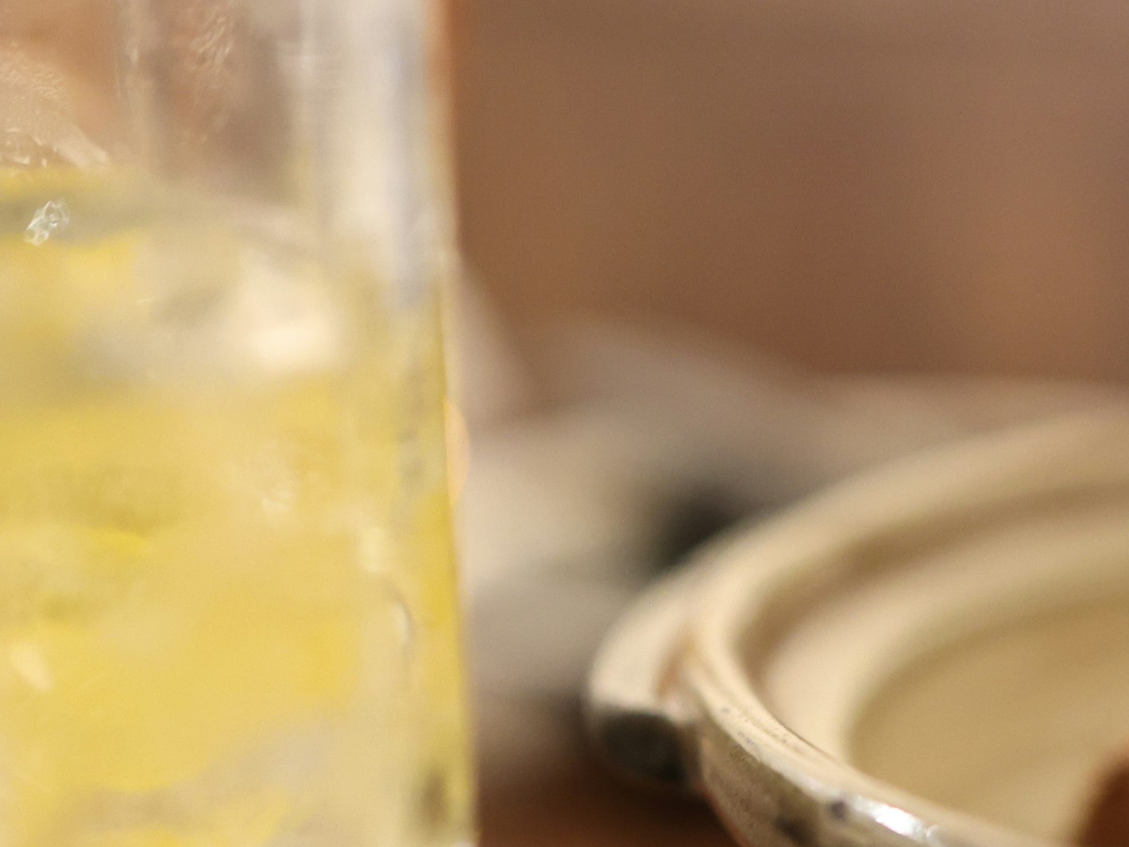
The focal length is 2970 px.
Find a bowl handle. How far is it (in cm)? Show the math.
Position in the image: (647, 690)
Edge pixels: (641, 782), (659, 581)
Span in pixels = sqrt((659 - 641)^2 + (782 - 581)^2) = 202 px
True span: about 1.5 cm
Depth = focal length * true span / span in pixels = 2970 * 1.5 / 202 = 22.1 cm
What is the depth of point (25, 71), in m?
0.17
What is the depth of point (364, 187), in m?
0.17
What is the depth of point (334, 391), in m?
0.17
